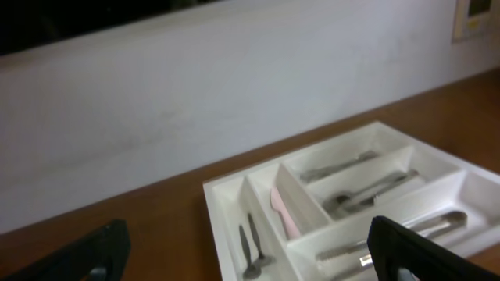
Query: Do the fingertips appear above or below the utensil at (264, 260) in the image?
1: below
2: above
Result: 2
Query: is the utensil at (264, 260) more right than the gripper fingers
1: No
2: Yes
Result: 2
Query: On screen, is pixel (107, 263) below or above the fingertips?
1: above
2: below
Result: 2
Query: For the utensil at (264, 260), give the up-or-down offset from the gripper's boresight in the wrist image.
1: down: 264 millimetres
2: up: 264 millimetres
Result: 1
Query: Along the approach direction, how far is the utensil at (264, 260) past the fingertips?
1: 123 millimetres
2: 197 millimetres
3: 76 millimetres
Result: 2
